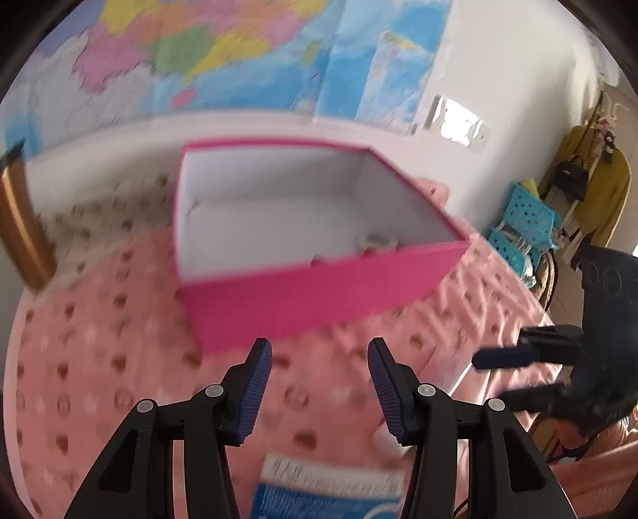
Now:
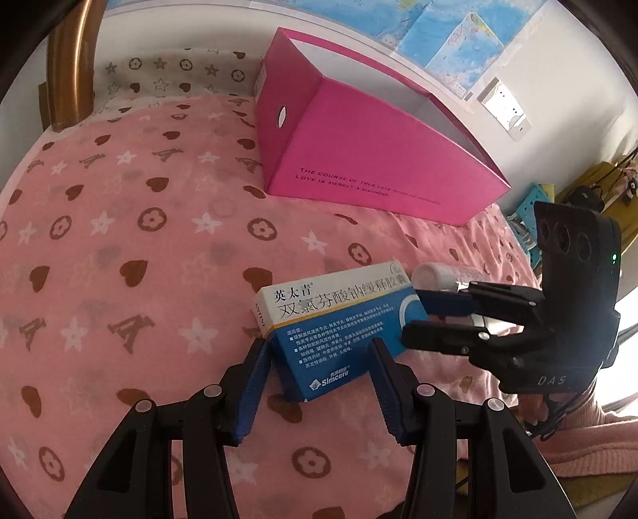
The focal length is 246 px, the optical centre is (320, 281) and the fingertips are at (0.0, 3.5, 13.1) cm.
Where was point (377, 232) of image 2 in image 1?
[313, 367]
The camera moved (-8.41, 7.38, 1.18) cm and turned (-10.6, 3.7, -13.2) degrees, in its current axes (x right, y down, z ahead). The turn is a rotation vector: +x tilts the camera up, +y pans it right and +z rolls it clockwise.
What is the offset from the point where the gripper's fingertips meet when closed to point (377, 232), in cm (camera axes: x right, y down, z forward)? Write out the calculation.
In image 1: (313, 367)
Lens distortion: small
With the camera's turn undone = (313, 367) rotated by (10.6, -3.7, 13.2) degrees = (284, 314)
Shift in x = 284 - 377 = -93 px
Pixels from centre = 284 - 320 = -36 px
Depth = (focal length * move right - pixels from centre * move ahead) / shift = (246 * (-8.41) - (-36) * 1.18) / (-93) = (-2068.86 - (-42.48)) / (-93) = -2026.38 / (-93) = 21.8 cm
Right of the camera ~ 5.2 cm
Down from the camera ~ -4.4 cm
From the fingertips = (right, down, depth) - fingertips = (5.2, -4.4, 21.8) - (0.0, 3.5, 13.1) = (5.2, -7.9, 8.7) cm
Between the fingers? no
